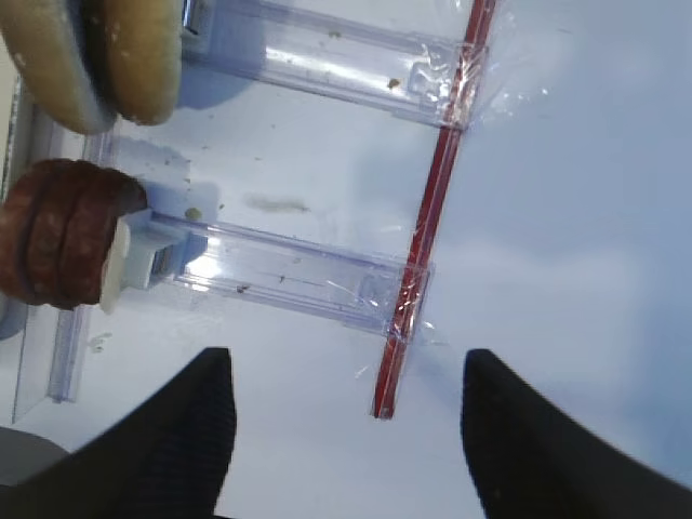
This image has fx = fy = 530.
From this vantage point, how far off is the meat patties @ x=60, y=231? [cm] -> 20.7 cm.
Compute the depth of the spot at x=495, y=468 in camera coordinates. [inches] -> 3.8 in.
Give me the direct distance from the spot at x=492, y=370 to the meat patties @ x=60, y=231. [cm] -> 17.7 cm.
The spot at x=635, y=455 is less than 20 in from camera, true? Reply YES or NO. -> YES.
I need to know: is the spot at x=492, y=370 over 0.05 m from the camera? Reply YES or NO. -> YES.
